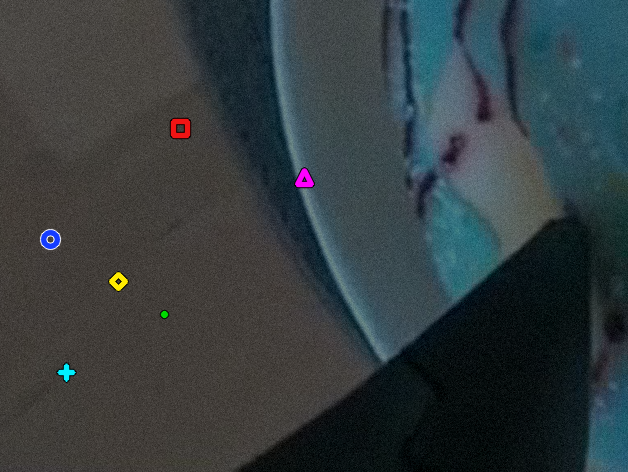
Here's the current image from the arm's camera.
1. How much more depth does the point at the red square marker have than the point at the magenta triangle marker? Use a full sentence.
The offset in depth of the point at the red square marker relative to the point at the magenta triangle marker is 0.025 meters.
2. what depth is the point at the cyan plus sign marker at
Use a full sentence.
In this image, the depth of the point at the cyan plus sign marker is roughly 0.179 meters.
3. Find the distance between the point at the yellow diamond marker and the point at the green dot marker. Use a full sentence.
The estimated distance from the point at the green dot marker to the point at the yellow diamond marker is 0.009 meters.
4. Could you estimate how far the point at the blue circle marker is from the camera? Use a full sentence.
The depth of the point at the blue circle marker is 0.179 meters.
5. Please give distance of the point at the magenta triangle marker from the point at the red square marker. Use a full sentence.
In the real scene, the point at the magenta triangle marker and the point at the red square marker are separated by 0.033 meters, point to point.
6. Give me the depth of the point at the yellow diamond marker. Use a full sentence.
The point at the yellow diamond marker is at a depth of 0.180 meters.
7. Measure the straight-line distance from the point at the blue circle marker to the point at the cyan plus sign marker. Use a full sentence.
Taking depth into account, the point at the blue circle marker and the point at the cyan plus sign marker are 0.021 meters apart.
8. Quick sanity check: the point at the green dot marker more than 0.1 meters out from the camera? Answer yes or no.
Yes.
